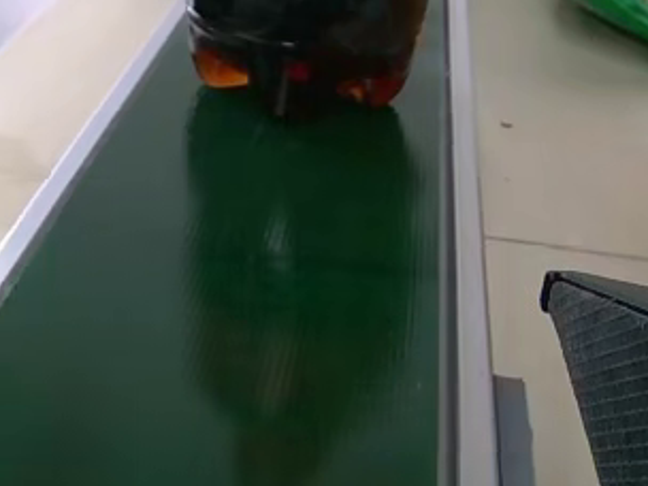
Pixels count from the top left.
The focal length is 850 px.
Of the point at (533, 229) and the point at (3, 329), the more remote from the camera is the point at (533, 229).
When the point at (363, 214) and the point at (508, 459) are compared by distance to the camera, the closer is the point at (508, 459).
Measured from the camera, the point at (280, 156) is 19.6 cm away.
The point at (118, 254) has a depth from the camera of 15.9 cm.
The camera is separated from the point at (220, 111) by 21.3 cm.
